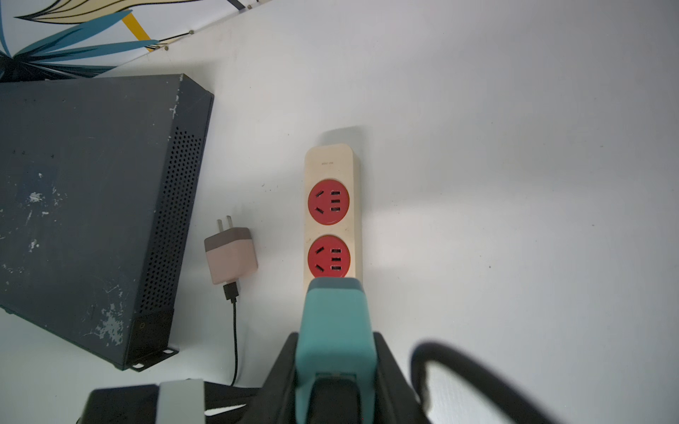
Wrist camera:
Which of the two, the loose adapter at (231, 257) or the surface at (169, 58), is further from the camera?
The surface at (169, 58)

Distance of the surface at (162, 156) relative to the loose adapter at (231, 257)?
12.4 cm

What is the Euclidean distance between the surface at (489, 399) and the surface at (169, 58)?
49.8 cm

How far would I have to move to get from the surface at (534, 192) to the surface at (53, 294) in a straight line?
50.0 cm

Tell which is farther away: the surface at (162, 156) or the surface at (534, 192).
The surface at (162, 156)

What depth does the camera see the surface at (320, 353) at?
7.2 cm

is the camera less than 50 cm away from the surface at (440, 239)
Yes

